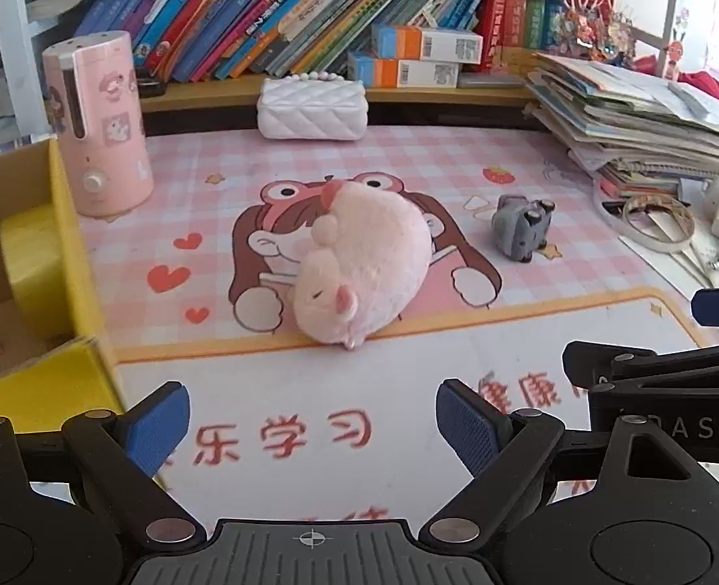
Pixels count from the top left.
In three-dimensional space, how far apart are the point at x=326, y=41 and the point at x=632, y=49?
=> Straight line: 0.495 m.
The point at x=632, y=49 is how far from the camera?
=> The depth is 0.622 m.
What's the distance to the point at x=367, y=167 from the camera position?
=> About 0.499 m from the camera.
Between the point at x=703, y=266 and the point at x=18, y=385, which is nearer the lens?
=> That would be the point at x=18, y=385.
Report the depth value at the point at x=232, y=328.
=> I'd estimate 0.310 m.
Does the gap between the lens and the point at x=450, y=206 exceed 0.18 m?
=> yes
